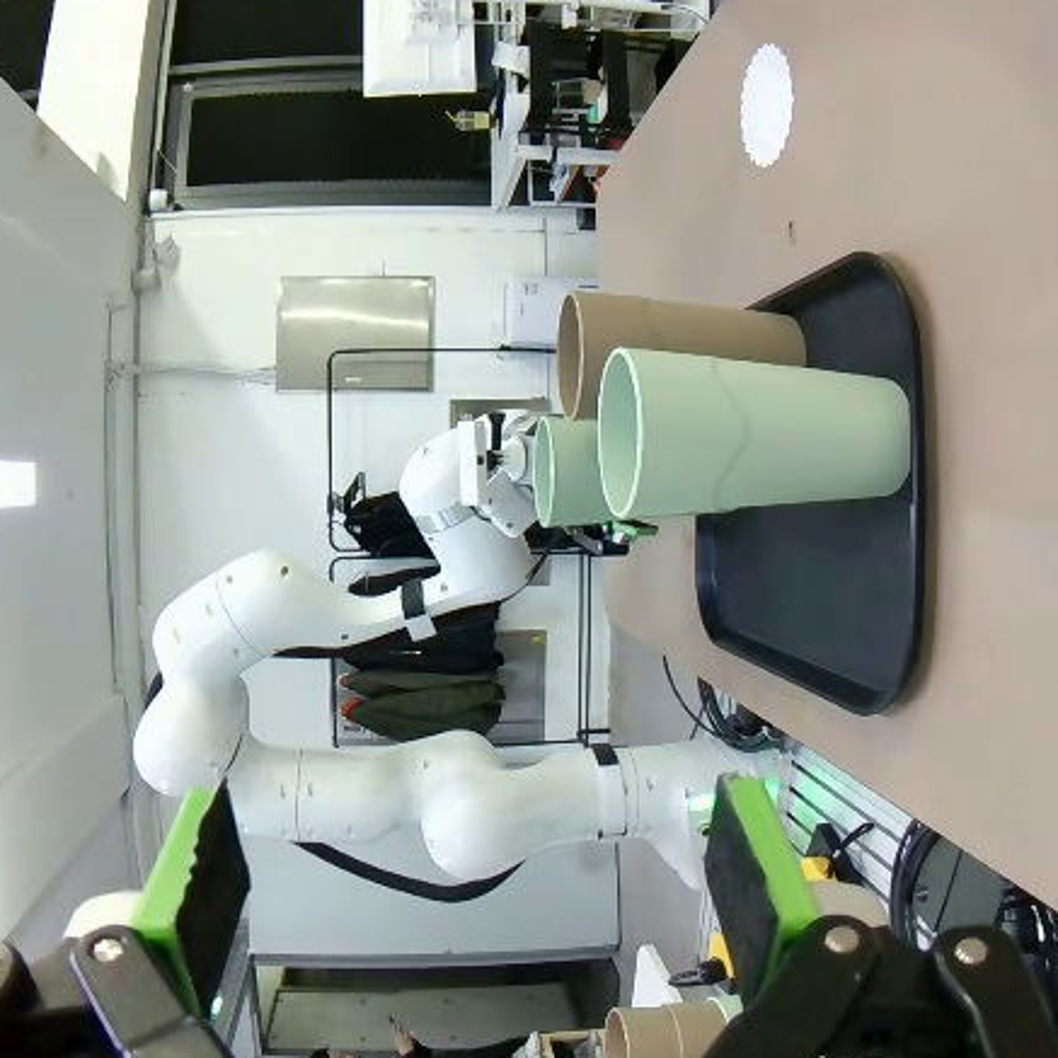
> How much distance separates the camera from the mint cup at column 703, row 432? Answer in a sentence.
It's 0.398 metres away.
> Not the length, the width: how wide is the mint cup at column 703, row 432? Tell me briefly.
0.070 metres, roughly.
